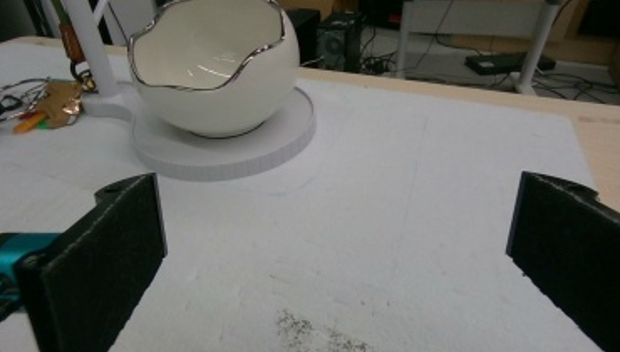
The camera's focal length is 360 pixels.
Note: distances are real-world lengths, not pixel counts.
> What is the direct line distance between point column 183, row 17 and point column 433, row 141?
The Euclidean distance from point column 183, row 17 to point column 433, row 141 measures 9.3 in.
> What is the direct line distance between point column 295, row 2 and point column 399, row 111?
The Euclidean distance from point column 295, row 2 to point column 399, row 111 measures 90.7 in.
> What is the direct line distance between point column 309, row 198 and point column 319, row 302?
The Euclidean distance from point column 309, row 198 to point column 319, row 302 measures 3.3 in.
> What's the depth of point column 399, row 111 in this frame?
Seen from the camera, point column 399, row 111 lies at a depth of 13.9 in.
